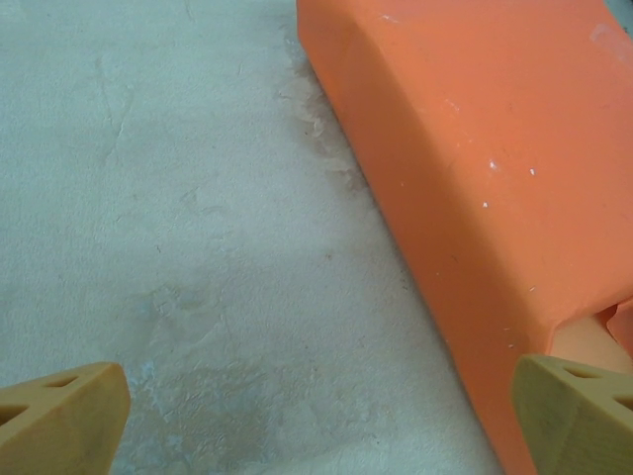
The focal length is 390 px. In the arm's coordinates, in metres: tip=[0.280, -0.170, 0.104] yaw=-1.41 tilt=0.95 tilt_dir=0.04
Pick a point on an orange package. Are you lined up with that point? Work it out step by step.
Orange package: at (485, 114)
Going straight down, the gripper lands at: (281, 404)
Gap right in the image ≈ 0.077 m
Gap up in the image ≈ 0.111 m
Image right, in the arm's axes = (cos(yaw), sin(yaw)) = (cos(-1.41), sin(-1.41)) = (0.160, -0.987)
Image up, in the arm's axes = (-sin(yaw), cos(yaw)) = (0.987, 0.160)
Move = gap right * image right + gap up * image up = 0.077 * (0.160, -0.987) + 0.111 * (0.987, 0.160) = (0.122, -0.058) m
Target = tip + move = (0.280, -0.170) + (0.122, -0.058) = (0.402, -0.228) m
Length of the move = sqrt(0.122^2 + (-0.058)^2) = 0.135 m
Lined up (within 0.02 m)? 0.135 >= 0.02, so no
